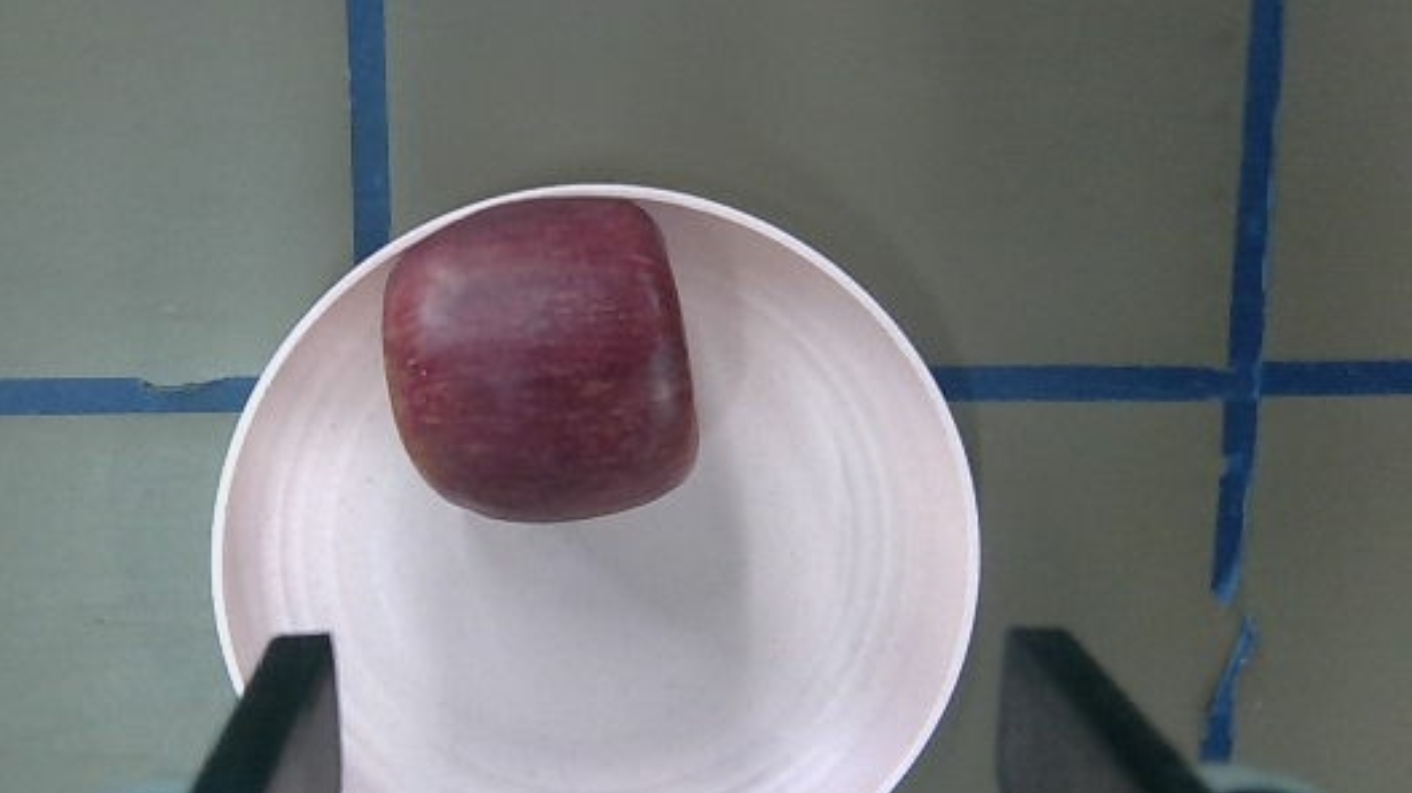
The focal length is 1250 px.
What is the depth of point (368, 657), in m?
0.342
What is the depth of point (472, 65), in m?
0.330
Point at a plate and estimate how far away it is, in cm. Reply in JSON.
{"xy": [612, 722], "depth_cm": 34.8}
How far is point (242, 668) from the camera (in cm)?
32.1
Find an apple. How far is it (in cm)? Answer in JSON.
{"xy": [534, 328], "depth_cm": 25.9}
